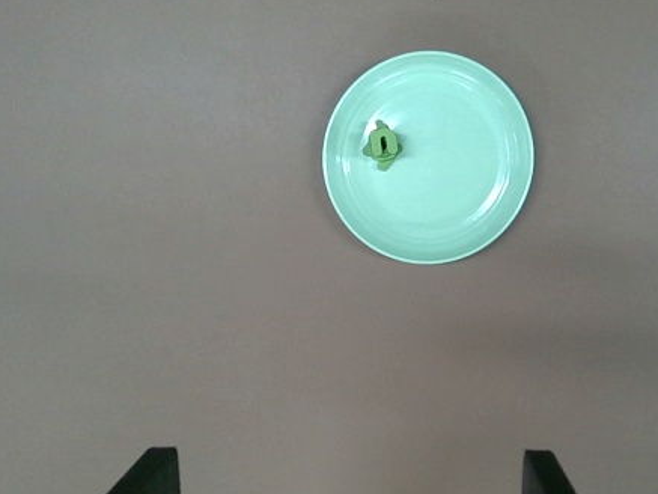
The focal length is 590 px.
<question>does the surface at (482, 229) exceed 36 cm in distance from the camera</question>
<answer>Yep</answer>
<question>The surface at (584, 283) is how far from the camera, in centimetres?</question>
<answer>Approximately 56.7 cm</answer>
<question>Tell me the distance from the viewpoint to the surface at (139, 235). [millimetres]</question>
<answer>Approximately 634 mm</answer>
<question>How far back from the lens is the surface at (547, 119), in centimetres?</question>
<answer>Approximately 55.0 cm</answer>
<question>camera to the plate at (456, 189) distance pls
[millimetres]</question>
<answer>Approximately 570 mm</answer>
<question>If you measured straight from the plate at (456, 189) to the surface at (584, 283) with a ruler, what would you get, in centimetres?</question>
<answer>Approximately 16.2 cm</answer>
